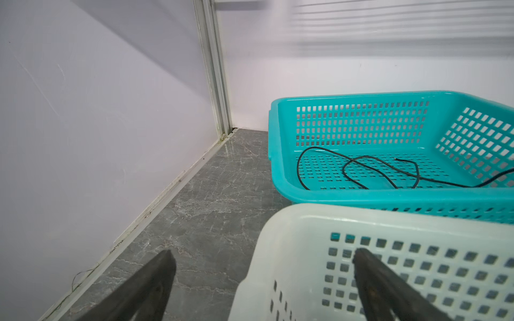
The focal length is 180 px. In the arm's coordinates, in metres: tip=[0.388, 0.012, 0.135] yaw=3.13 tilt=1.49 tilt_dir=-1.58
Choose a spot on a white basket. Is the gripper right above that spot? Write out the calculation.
White basket: at (452, 256)
Going straight down, the gripper lands at: (260, 280)
Offset right in the picture ≈ 0.134 m
Offset up in the picture ≈ 0.019 m
Picture right, in the arm's axes = (cos(yaw), sin(yaw)) = (cos(3.13), sin(3.13)) = (-1.000, 0.012)
Picture up, in the arm's axes = (-sin(yaw), cos(yaw)) = (-0.012, -1.000)
Move = offset right * picture right + offset up * picture up = 0.134 * (-1.000, 0.012) + 0.019 * (-0.012, -1.000) = (-0.134, -0.017) m
Goal = tip + move = (0.388, 0.012) + (-0.134, -0.017) = (0.254, -0.005) m
Distance to move = sqrt((-0.134)^2 + (-0.017)^2) = 0.135 m
Lined up (within 0.02 m)? 0.135 >= 0.02, so no
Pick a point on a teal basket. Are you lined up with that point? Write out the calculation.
Teal basket: at (448, 130)
Going straight down, the gripper lands at: (260, 280)
Offset right in the picture ≈ 0.353 m
Offset up in the picture ≈ 0.253 m
Picture right, in the arm's axes = (cos(yaw), sin(yaw)) = (cos(3.13), sin(3.13)) = (-1.000, 0.012)
Picture up, in the arm's axes = (-sin(yaw), cos(yaw)) = (-0.012, -1.000)
Move = offset right * picture right + offset up * picture up = 0.353 * (-1.000, 0.012) + 0.253 * (-0.012, -1.000) = (-0.356, -0.249) m
Goal = tip + move = (0.388, 0.012) + (-0.356, -0.249) = (0.032, -0.237) m
Distance to move = sqrt((-0.356)^2 + (-0.249)^2) = 0.434 m
Lined up (within 0.02 m)? 0.434 >= 0.02, so no
